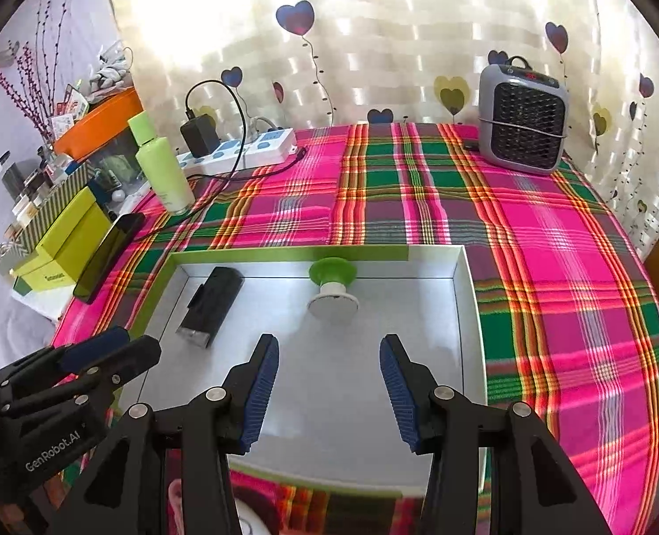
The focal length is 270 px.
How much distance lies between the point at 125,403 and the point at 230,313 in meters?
0.120

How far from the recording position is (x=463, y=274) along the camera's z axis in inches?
6.24

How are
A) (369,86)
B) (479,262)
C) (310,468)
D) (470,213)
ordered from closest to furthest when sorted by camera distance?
(310,468) < (479,262) < (470,213) < (369,86)

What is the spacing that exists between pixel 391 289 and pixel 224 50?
510 mm

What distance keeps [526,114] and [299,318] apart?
0.318 m

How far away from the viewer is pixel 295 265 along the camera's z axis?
0.664 feet

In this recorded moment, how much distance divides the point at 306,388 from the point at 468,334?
104 mm

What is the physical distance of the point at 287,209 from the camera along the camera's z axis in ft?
0.901

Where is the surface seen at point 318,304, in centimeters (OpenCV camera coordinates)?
(-0.7, 2.3, 16.9)

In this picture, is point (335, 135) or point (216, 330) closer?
point (216, 330)

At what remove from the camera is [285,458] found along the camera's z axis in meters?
0.129

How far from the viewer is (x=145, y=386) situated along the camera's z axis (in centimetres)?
17.1

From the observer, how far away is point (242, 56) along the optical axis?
36.6cm

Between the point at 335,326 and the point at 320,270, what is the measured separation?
3.9 centimetres

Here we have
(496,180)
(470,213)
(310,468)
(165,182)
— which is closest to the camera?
(310,468)

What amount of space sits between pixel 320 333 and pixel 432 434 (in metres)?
0.123

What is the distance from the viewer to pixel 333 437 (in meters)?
0.134

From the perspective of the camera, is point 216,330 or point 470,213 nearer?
point 216,330

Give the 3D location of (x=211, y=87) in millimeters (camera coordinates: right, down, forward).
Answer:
(-233, -362, 418)

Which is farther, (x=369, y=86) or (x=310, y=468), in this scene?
(x=369, y=86)

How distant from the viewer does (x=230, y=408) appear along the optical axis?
0.071 meters

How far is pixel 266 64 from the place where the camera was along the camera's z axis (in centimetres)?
37.6

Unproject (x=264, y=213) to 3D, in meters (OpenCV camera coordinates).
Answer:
(-0.069, -0.058, 0.281)
